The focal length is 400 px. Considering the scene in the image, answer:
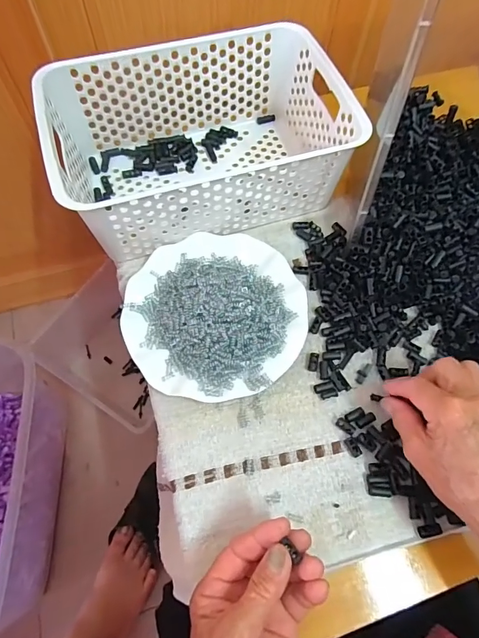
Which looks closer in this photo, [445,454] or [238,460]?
[445,454]

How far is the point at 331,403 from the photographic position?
1.284 feet

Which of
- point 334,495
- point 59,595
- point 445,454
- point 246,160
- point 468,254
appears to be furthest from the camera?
point 59,595

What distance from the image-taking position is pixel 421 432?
317 mm

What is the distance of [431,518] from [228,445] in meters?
0.187

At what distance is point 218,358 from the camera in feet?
1.238

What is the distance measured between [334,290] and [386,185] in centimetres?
12.2

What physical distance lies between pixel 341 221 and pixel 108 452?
653mm

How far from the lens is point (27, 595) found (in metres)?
0.692

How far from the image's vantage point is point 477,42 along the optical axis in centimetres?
64.2

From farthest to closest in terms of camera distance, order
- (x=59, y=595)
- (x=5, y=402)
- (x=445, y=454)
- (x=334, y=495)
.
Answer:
(x=5, y=402) > (x=59, y=595) > (x=334, y=495) > (x=445, y=454)

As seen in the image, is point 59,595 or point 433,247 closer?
point 433,247

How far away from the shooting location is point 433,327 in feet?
1.390

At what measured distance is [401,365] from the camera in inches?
15.99

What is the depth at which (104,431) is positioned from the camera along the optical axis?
0.823 metres

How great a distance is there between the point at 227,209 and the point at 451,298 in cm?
25.1

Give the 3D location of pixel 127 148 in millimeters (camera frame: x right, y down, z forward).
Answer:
(-144, -221, 514)

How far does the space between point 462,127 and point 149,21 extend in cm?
40.2

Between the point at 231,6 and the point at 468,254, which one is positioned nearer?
the point at 468,254

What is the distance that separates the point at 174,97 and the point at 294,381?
1.217 feet

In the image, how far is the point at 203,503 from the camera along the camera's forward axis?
1.150 ft

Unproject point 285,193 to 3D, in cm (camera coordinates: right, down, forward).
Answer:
(4.9, -13.5, 42.9)

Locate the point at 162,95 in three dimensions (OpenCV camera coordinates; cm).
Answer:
(-9.3, -27.0, 47.9)
